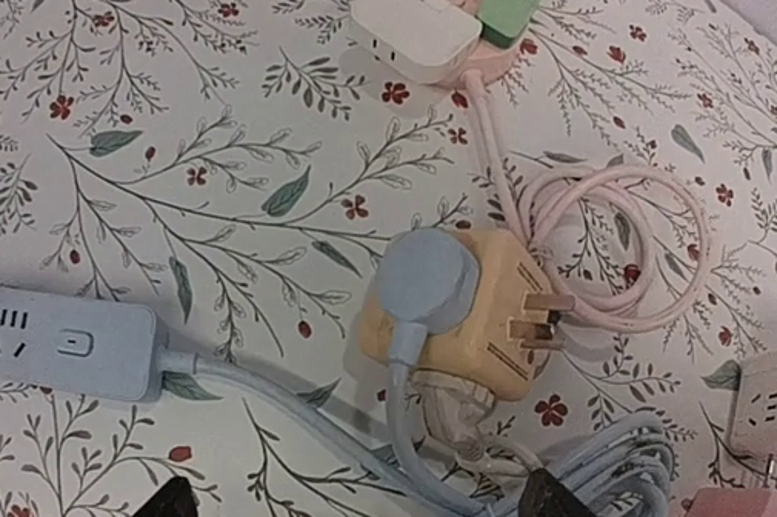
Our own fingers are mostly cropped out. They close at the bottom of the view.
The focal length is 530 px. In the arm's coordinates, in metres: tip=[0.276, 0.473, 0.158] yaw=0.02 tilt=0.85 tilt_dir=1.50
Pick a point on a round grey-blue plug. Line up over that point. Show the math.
Round grey-blue plug: pixel (422, 285)
Where the gripper would land: (325, 474)
Error right in the image ≈ 0.030 m
Error up in the image ≈ 0.065 m
Image right, in the arm's axes = (cos(yaw), sin(yaw)) = (cos(0.02), sin(0.02)) = (1.000, 0.020)
Image up, in the arm's axes = (-sin(yaw), cos(yaw)) = (-0.020, 1.000)
Move = error right · image right + error up · image up = 0.030 · (1.000, 0.020) + 0.065 · (-0.020, 1.000) = (0.029, 0.066) m
New position = tip + move = (0.276, 0.473) + (0.029, 0.066) = (0.305, 0.539) m
Length of the move = √(0.029² + 0.066²) = 0.072 m
Lined up before moving (within 0.02 m)? 0.072 ≥ 0.02, so no
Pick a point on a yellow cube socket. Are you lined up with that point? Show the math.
Yellow cube socket: pixel (491, 333)
Where the gripper would land: (325, 474)
Error right in the image ≈ 0.056 m
Error up in the image ≈ 0.049 m
Image right, in the arm's axes = (cos(yaw), sin(yaw)) = (cos(0.02), sin(0.02)) = (1.000, 0.020)
Image up, in the arm's axes = (-sin(yaw), cos(yaw)) = (-0.020, 1.000)
Move = error right · image right + error up · image up = 0.056 · (1.000, 0.020) + 0.049 · (-0.020, 1.000) = (0.055, 0.050) m
New position = tip + move = (0.276, 0.473) + (0.055, 0.050) = (0.331, 0.523) m
Length of the move = √(0.055² + 0.050²) = 0.074 m
Lined up (within 0.02 m)? 0.074 ≥ 0.02, so no
